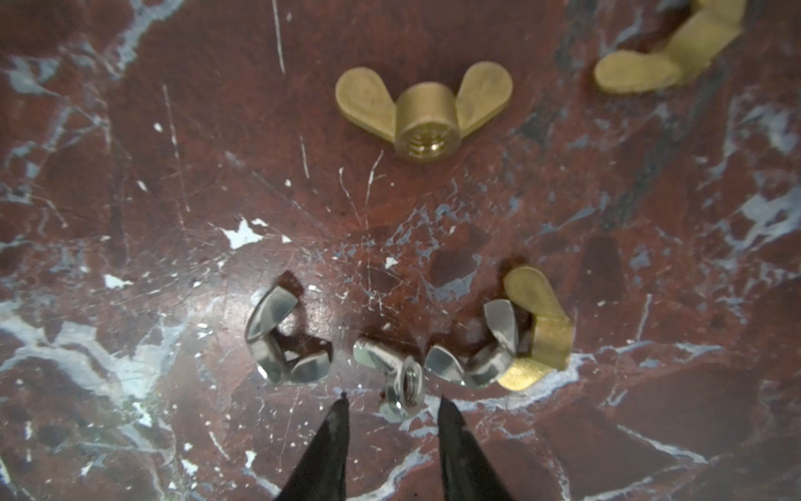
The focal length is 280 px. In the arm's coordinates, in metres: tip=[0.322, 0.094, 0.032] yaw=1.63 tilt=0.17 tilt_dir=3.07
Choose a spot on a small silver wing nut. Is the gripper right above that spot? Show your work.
Small silver wing nut: at (397, 381)
Spot straight below the gripper: (386, 390)
Offset right in the image: about 0.004 m
Offset up in the image: about 0.003 m
Image right, in the arm's axes = (cos(yaw), sin(yaw)) = (cos(1.63), sin(1.63)) = (-0.059, 0.998)
Image up, in the arm's axes = (-sin(yaw), cos(yaw)) = (-0.998, -0.059)
Move = offset right * image right + offset up * image up = 0.004 * (-0.059, 0.998) + 0.003 * (-0.998, -0.059) = (-0.003, 0.004) m
Target = tip + move = (0.322, 0.094) + (-0.003, 0.004) = (0.319, 0.098) m
Distance to move = sqrt((-0.003)^2 + 0.004^2) = 0.005 m
Lined up (within 0.02 m)? 0.005 < 0.02, so yes
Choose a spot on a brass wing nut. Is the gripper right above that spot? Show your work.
Brass wing nut: at (422, 114)
Spot straight below the gripper: (386, 390)
Offset right in the image: about 0.010 m
Offset up in the image: about 0.086 m
Image right, in the arm's axes = (cos(yaw), sin(yaw)) = (cos(1.63), sin(1.63)) = (-0.059, 0.998)
Image up, in the arm's axes = (-sin(yaw), cos(yaw)) = (-0.998, -0.059)
Move = offset right * image right + offset up * image up = 0.010 * (-0.059, 0.998) + 0.086 * (-0.998, -0.059) = (-0.086, 0.005) m
Target = tip + move = (0.322, 0.094) + (-0.086, 0.005) = (0.236, 0.099) m
Distance to move = sqrt((-0.086)^2 + 0.005^2) = 0.086 m
Lined up (within 0.02 m)? 0.086 >= 0.02, so no
